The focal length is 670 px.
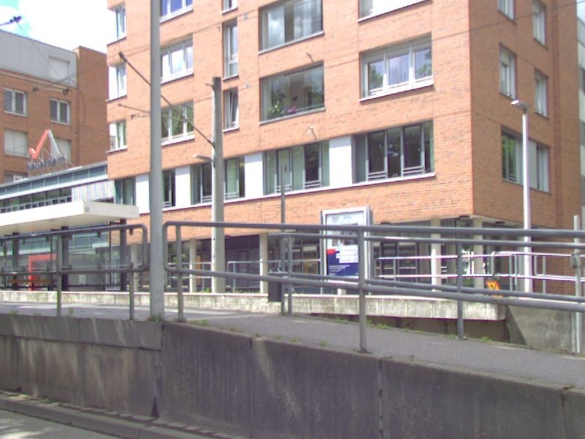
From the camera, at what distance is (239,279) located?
18.5 ft

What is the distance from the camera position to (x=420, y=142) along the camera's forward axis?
75.2 ft

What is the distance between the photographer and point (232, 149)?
90.4 feet

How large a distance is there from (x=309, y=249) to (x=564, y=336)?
14.8 metres

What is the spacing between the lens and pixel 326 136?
984 inches

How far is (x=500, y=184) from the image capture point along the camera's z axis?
76.6 ft

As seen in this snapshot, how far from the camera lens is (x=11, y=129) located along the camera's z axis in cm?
4457

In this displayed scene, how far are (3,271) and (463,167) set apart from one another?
54.0 ft

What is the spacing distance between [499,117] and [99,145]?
34.0 meters

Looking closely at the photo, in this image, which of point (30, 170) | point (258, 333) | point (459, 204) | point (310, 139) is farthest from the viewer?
point (30, 170)

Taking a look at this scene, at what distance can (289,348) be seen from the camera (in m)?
5.15

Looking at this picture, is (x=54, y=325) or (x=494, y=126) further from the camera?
(x=494, y=126)

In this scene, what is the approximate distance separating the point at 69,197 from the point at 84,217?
56.8 feet

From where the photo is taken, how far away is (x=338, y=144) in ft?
81.4

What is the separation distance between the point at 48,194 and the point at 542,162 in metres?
25.7

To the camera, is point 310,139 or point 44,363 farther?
point 310,139

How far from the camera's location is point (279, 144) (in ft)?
86.0

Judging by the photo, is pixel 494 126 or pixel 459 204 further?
pixel 494 126

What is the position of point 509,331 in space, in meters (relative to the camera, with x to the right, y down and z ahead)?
(4.09, 2.08, 12.99)

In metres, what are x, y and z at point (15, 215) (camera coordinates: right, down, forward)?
(-9.86, -0.14, 23.39)

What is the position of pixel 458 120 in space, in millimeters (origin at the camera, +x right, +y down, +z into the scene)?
(5179, -3004, 21885)

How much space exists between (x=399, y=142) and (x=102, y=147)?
99.8ft

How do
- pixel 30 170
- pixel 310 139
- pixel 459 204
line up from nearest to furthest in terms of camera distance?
pixel 459 204 < pixel 310 139 < pixel 30 170
